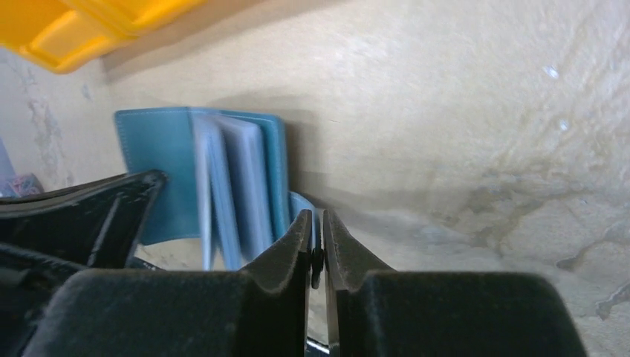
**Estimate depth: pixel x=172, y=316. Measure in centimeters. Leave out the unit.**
3.1

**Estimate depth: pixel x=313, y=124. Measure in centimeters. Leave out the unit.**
17.3

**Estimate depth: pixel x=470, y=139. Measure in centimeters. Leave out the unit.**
13.3

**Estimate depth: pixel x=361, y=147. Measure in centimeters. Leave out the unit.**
16.2

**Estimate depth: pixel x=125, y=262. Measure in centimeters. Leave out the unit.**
21.6

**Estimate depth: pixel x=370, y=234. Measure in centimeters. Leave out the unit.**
17.6

